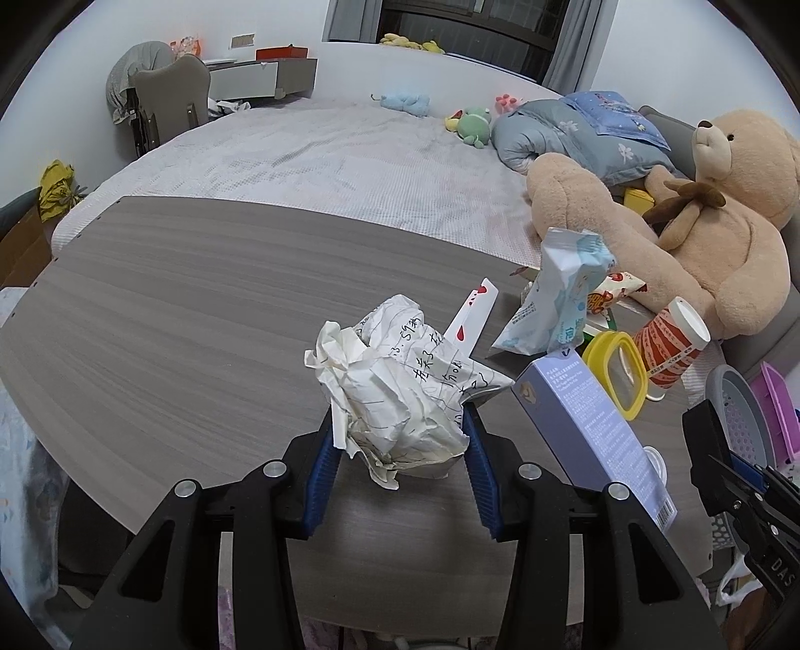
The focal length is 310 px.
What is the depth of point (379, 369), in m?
0.092
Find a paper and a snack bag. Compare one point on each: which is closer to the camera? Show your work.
Paper: pixel (398, 384), depth ≈ 9.3 cm
Snack bag: pixel (576, 260), depth ≈ 13.7 cm
Depths: 9.3 < 13.7
Answer: paper
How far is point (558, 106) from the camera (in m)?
0.850
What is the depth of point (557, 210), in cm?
45.1
